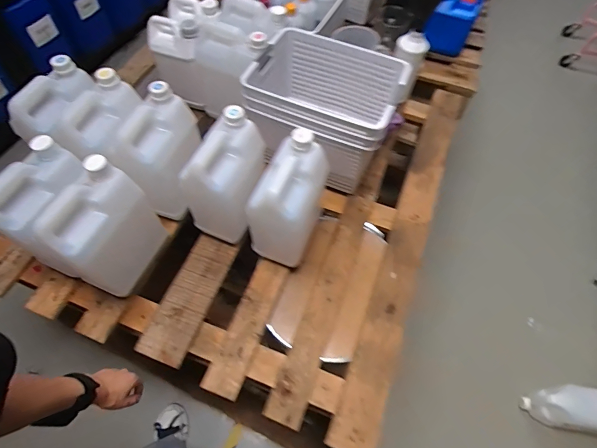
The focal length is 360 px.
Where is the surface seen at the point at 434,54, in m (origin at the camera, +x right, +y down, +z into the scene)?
(0.485, -0.606, 1.297)

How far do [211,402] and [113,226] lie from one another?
35.38 inches

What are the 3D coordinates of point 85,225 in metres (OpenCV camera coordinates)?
(-0.395, 0.002, 0.674)

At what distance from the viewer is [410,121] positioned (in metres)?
1.214

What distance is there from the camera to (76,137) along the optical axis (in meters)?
0.801

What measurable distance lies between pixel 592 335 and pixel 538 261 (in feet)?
1.441

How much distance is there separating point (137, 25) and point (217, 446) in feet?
6.901

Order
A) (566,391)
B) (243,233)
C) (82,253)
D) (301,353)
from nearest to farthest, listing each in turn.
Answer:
(82,253), (301,353), (243,233), (566,391)

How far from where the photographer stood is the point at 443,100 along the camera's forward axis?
1.256 m

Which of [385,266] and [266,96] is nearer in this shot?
[266,96]

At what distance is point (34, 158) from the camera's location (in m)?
0.705

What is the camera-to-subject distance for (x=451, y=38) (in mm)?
1272

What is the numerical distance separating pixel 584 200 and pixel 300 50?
1861 millimetres

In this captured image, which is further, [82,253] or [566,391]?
[566,391]

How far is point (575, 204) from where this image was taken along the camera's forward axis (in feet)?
6.560

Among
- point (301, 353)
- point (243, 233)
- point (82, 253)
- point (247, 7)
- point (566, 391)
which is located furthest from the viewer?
point (566, 391)

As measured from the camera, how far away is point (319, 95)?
3.525ft

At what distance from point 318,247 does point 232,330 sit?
0.296 m

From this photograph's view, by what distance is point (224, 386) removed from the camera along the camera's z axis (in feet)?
2.531

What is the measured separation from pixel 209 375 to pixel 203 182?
412 millimetres

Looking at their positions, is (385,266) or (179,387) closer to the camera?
(385,266)

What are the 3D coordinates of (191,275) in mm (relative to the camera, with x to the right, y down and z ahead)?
(-264, 127, 894)

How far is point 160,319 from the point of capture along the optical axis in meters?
0.837
